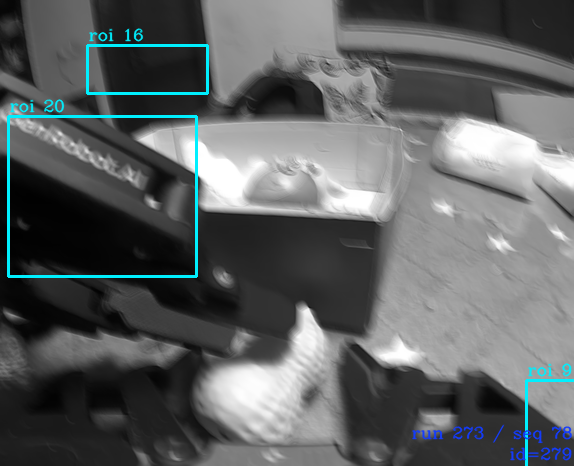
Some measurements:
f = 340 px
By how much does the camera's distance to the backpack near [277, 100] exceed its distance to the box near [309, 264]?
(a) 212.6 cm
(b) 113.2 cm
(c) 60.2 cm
b
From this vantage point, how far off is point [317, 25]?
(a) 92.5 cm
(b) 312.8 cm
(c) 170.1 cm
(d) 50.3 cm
c
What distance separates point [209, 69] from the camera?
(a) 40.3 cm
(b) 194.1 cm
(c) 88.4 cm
b
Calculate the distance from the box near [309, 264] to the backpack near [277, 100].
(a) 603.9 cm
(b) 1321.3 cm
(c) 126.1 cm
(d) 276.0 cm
c
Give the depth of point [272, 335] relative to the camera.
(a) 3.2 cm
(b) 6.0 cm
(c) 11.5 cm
c
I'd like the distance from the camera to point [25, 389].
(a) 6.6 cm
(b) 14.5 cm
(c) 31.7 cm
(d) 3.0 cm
b
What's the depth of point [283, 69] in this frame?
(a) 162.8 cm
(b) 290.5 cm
a
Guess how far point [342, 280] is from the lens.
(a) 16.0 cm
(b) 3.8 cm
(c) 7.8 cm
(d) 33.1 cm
a
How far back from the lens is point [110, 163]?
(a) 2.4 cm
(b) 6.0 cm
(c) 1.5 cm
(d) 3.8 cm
b
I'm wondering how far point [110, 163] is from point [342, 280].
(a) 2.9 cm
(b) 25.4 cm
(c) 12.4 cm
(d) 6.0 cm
c
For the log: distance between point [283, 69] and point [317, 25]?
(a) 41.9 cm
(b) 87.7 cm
a
